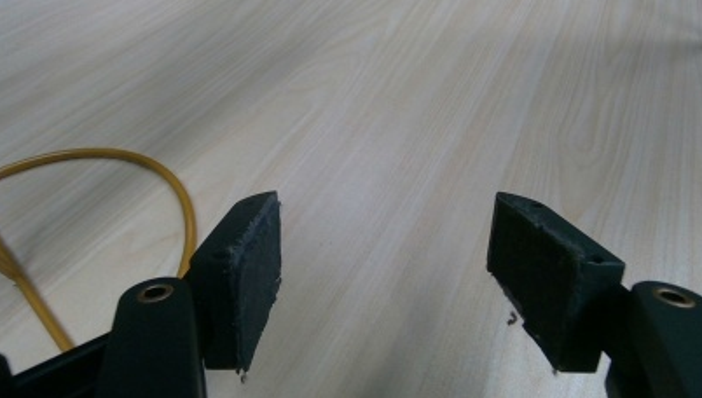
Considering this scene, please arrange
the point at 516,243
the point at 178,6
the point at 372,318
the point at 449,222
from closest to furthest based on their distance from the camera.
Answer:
the point at 516,243 < the point at 372,318 < the point at 449,222 < the point at 178,6

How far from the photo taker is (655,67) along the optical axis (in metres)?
0.26

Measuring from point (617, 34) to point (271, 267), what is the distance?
1.100ft

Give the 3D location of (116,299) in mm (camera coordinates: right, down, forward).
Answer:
(-103, 44, 166)

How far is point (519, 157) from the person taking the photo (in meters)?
0.21

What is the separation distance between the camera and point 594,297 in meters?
0.07

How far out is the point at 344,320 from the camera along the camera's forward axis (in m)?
0.16

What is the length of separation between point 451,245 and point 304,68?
0.17m

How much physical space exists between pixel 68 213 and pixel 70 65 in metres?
0.16

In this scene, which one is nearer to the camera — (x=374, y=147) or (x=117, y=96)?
(x=374, y=147)

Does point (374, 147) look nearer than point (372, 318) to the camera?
No

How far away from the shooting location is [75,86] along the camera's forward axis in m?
0.27

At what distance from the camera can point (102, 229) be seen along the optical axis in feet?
0.62

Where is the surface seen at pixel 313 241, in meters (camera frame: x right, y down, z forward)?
(-0.018, 0.020, 0.182)

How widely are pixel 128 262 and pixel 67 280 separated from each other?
0.087ft

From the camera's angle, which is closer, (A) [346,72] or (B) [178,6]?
(A) [346,72]

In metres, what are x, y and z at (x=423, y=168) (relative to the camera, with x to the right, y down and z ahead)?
(0.040, -0.017, 0.210)

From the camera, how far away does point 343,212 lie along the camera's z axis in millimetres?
193

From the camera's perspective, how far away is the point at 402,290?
16.5cm

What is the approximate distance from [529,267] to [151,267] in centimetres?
16.1

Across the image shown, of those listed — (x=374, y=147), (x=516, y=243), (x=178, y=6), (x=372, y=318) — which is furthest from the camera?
(x=178, y=6)

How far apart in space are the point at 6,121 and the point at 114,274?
0.16 metres

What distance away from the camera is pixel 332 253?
178mm
